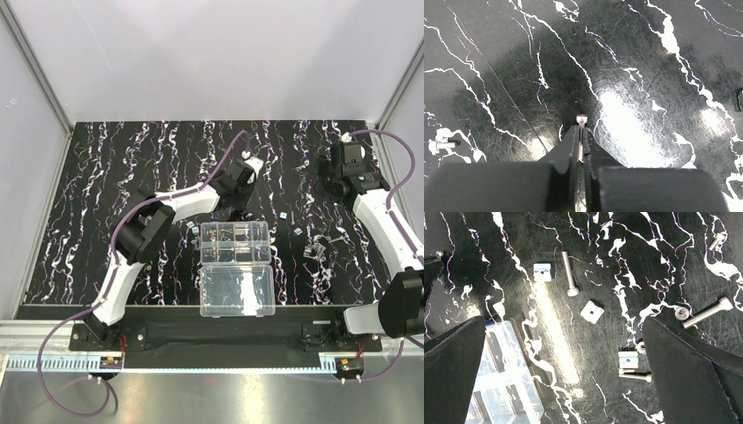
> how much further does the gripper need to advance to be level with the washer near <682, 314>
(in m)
0.078 m
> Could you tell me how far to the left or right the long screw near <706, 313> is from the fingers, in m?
0.140 m right
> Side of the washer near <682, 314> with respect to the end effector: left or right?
Right
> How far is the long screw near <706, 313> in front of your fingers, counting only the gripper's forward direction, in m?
0.074 m
